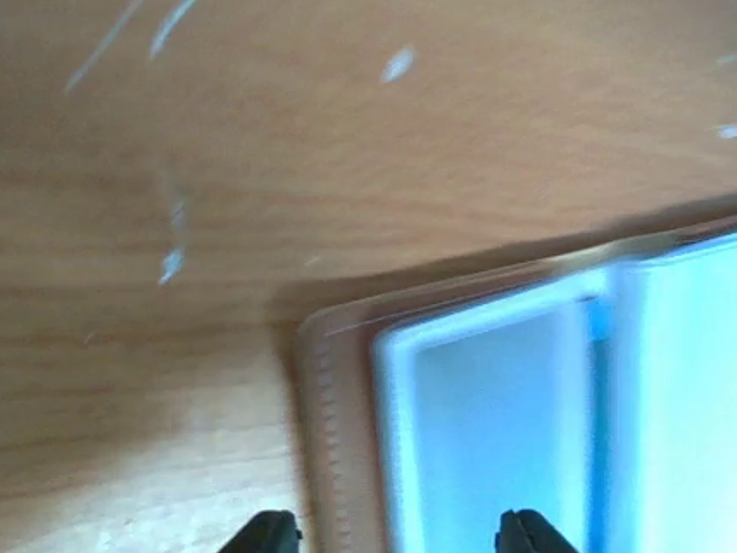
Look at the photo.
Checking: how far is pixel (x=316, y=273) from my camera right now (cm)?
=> Roughly 12.2cm.
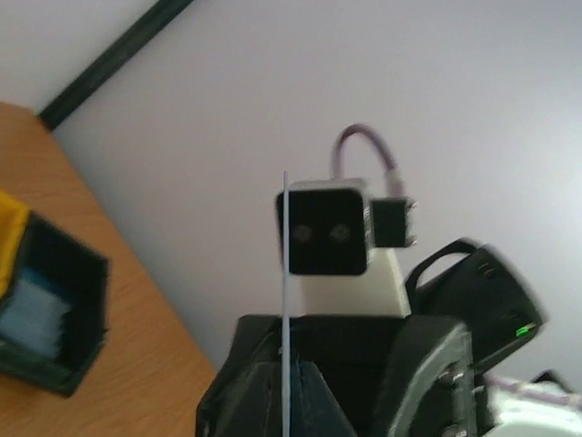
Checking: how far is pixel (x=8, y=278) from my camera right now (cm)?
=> Roughly 42.2cm.
